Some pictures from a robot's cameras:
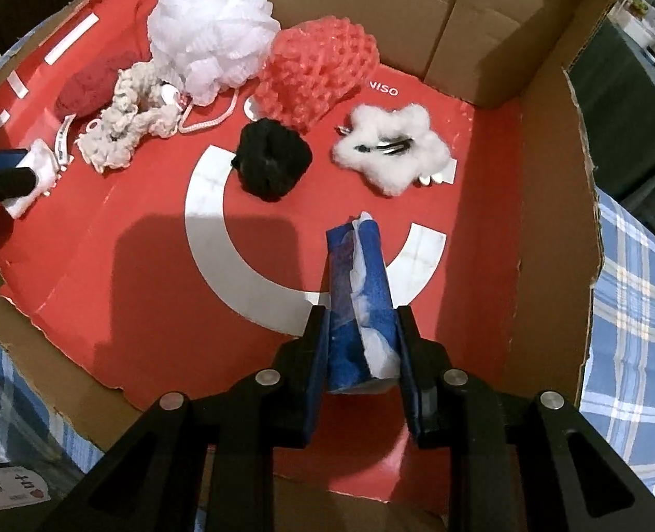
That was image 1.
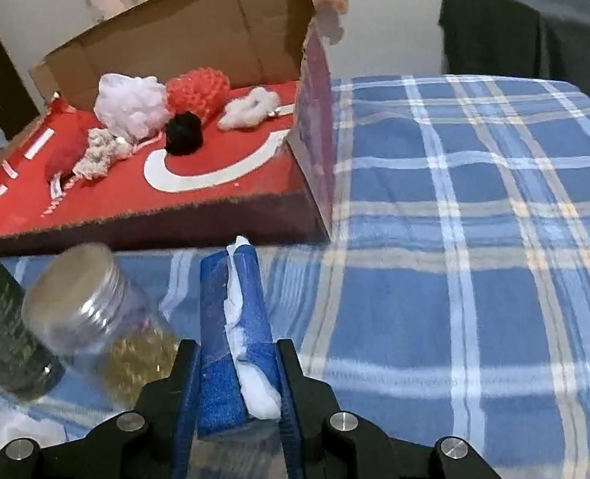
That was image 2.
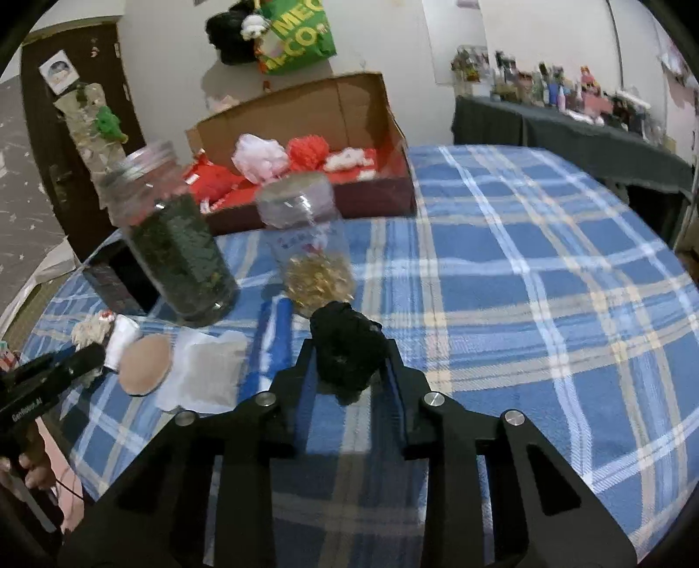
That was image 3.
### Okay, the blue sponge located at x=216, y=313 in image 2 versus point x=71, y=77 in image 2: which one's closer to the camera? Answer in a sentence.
The blue sponge located at x=216, y=313 in image 2 is nearer the lens.

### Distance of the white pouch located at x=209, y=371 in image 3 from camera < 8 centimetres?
no

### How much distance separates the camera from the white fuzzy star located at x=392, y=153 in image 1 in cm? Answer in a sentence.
The white fuzzy star located at x=392, y=153 in image 1 sits about 16.1 centimetres away.

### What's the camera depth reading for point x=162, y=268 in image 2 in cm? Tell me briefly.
Approximately 20.5 centimetres.

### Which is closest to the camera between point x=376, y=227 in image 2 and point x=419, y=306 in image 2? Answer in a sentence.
Point x=419, y=306 in image 2 is closer to the camera.

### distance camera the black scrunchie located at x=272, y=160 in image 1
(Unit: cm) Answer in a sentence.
The depth is 13.2 centimetres.

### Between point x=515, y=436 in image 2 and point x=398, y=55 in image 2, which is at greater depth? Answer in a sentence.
Point x=398, y=55 in image 2 lies farther out.

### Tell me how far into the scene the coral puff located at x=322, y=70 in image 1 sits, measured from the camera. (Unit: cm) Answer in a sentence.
I'd say 14.2 centimetres.

